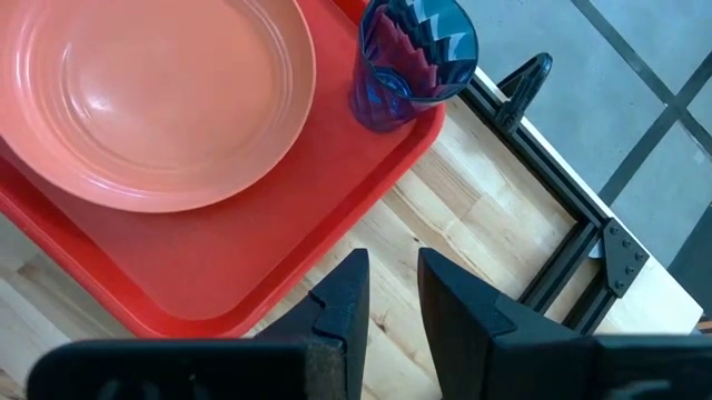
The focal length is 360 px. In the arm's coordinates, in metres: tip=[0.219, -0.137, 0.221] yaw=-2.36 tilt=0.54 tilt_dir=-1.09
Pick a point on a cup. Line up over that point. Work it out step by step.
Cup: at (412, 61)
Where the gripper would land: (331, 257)
Error right in the image ≈ 0.063 m
Error up in the image ≈ 0.170 m
Image right, in the arm's axes = (cos(yaw), sin(yaw)) = (cos(-2.36), sin(-2.36)) = (-0.710, -0.704)
Image up, in the arm's axes = (-sin(yaw), cos(yaw)) = (0.704, -0.710)
Move = error right × image right + error up × image up = 0.063 × (-0.710, -0.704) + 0.170 × (0.704, -0.710) = (0.075, -0.165) m
Target = tip + move = (0.219, -0.137) + (0.075, -0.165) = (0.294, -0.302) m
Length of the move = √(0.075² + (-0.165)²) = 0.181 m
Lined up already (within 0.02 m)? 0.181 ≥ 0.02, so no
